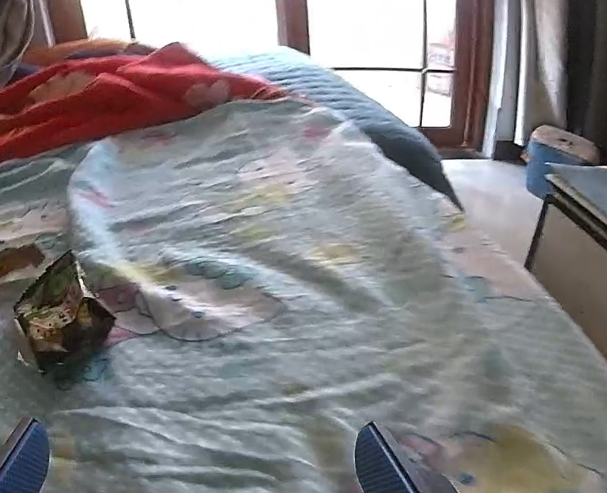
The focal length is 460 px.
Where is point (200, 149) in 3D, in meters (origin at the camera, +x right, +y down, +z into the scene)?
(-0.096, -0.094, 0.422)

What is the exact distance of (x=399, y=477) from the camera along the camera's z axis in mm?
89

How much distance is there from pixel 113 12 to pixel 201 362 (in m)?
1.598

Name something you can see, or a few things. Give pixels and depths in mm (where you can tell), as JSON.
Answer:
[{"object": "blue bucket", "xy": [559, 157]}, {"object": "crumpled dark green snack bag", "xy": [62, 319], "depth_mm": 206}]

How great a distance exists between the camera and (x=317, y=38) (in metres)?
1.673

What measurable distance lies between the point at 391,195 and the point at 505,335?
0.140m

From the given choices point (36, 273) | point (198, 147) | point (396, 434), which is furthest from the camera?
point (198, 147)

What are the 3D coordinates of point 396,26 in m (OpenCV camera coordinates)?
(0.426, -0.917, 1.719)

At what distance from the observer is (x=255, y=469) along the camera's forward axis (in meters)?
0.162

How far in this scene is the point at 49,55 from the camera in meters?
1.141

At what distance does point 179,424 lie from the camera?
17.6 cm

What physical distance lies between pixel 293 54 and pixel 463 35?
931 millimetres

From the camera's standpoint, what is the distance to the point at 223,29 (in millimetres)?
1553

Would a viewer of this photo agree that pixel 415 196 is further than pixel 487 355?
Yes

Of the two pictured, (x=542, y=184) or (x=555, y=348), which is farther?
(x=542, y=184)

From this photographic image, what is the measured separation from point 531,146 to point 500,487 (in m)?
1.772

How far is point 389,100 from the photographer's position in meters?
1.903

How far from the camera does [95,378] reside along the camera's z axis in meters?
0.192
